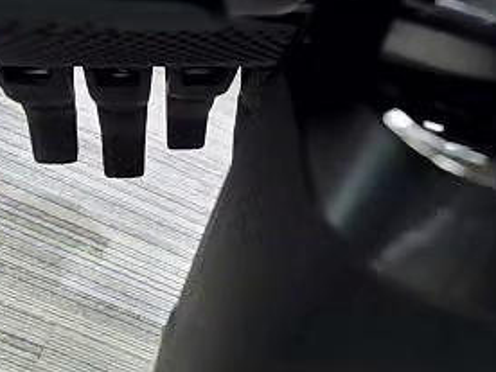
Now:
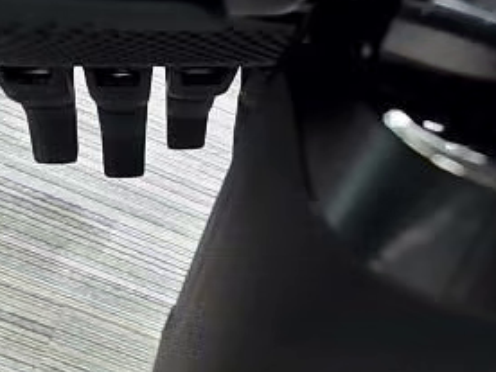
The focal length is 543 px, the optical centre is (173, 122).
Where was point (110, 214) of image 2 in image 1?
[104, 233]
